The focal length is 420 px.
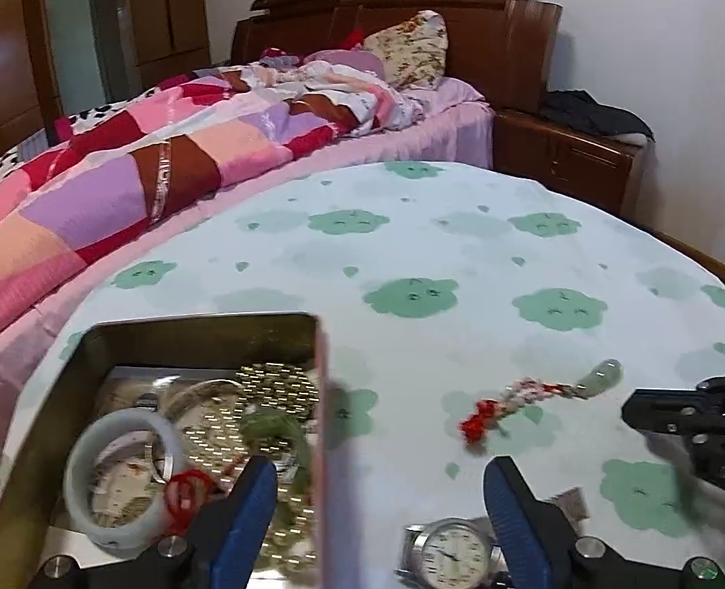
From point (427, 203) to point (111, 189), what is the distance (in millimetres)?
647

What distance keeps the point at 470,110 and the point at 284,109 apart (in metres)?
0.688

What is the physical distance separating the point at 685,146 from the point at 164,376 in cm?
182.7

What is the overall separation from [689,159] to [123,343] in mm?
1852

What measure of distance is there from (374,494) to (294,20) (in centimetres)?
253.8

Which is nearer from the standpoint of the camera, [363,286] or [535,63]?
[363,286]

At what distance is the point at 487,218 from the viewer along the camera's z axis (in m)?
0.377

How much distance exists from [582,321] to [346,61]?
146.7 cm

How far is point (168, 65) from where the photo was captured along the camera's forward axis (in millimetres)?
2692

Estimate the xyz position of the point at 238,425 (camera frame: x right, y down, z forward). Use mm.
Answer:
(-56, 57, 174)

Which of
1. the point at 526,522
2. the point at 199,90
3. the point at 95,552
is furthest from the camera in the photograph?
the point at 199,90

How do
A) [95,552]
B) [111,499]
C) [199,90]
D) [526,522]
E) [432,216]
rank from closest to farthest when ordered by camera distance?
[526,522] → [95,552] → [111,499] → [432,216] → [199,90]

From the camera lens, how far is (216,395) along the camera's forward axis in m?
0.226

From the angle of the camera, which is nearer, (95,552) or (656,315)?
(95,552)

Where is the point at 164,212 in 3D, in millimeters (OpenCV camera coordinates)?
(-400, -177, 774)

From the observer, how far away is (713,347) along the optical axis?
228 millimetres

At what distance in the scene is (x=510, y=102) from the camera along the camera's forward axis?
1432 millimetres

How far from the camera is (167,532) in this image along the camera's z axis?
0.147 meters

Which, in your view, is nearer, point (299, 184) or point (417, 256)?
point (417, 256)

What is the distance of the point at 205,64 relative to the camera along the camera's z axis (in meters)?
2.971

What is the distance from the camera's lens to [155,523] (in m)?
0.144

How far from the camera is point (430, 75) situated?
1.429m

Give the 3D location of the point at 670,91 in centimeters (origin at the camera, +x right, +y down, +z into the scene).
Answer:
(116.3, -85.1, 115.7)
